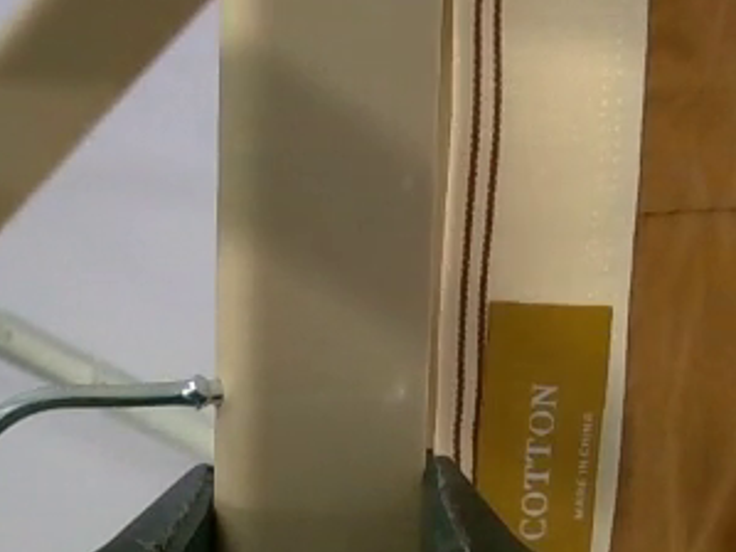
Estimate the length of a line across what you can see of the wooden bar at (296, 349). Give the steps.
True size ≈ 2.5 cm
Edge pixels: (220, 349), (427, 350)
Apparent size = √((427 - 220)² + (350 - 349)²) = 207 px
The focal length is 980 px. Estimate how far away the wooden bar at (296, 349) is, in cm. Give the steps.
Depth = focal length × true size / apparent size = 980 × 2.5 / 207 = 11.8 cm
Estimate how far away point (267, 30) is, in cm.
11.3
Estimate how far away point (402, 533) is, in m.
0.123
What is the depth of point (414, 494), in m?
0.122
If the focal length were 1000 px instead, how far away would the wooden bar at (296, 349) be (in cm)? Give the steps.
Depth = focal length × true size / apparent size = 1000 × 2.5 / 207 = 12.1 cm
